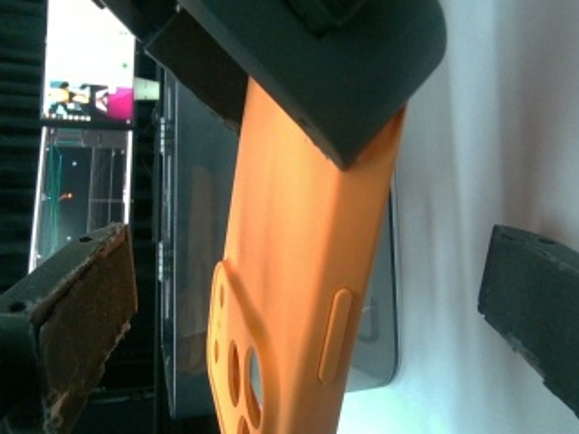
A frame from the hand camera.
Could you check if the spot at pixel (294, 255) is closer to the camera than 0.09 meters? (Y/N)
Y
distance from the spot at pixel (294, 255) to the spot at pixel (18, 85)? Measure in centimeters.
About 219.4 centimeters
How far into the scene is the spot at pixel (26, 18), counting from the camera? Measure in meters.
About 1.806 meters
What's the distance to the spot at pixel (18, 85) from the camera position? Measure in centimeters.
About 175.7 centimeters
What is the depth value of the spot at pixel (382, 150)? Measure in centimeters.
About 5.4 centimeters
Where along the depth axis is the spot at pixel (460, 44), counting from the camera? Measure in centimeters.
About 14.9 centimeters
